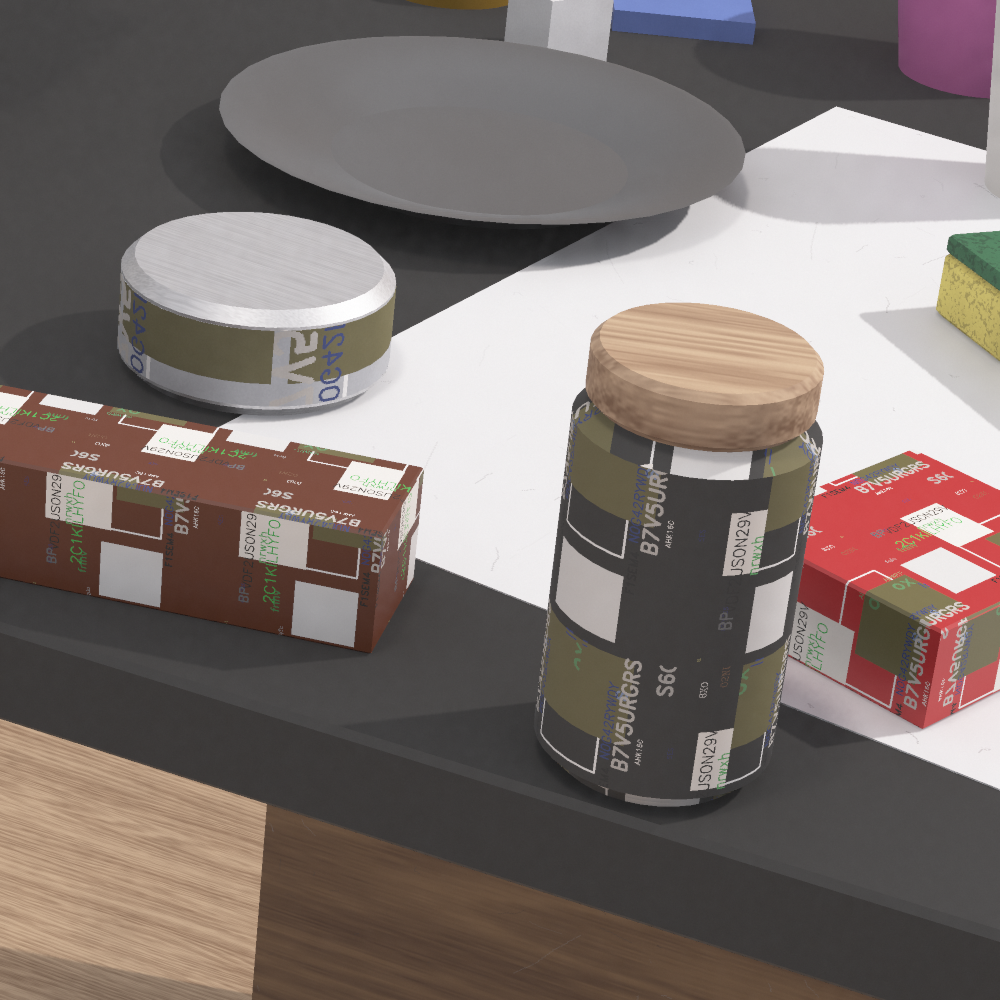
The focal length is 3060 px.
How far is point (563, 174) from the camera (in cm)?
112.4
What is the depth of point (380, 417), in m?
0.934
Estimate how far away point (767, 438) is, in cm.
70.8
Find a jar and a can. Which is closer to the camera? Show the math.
Jar: pixel (679, 552), depth ≈ 71.5 cm
Can: pixel (255, 313), depth ≈ 91.0 cm
Compare the depths: 71.5 < 91.0
Closer to the camera: jar
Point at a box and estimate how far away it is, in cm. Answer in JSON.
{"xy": [903, 587], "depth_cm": 80.4}
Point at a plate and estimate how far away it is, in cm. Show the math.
Location: (482, 131)
Opposite edges: (219, 109), (744, 157)
Size in pixels = sqrt((744 - 219)^2 + (157 - 109)^2) = 527 px
True size ≈ 19.2 cm
Depth = focal length * true size / size in pixels = 3060 * 19.2 / 527 = 111.5 cm
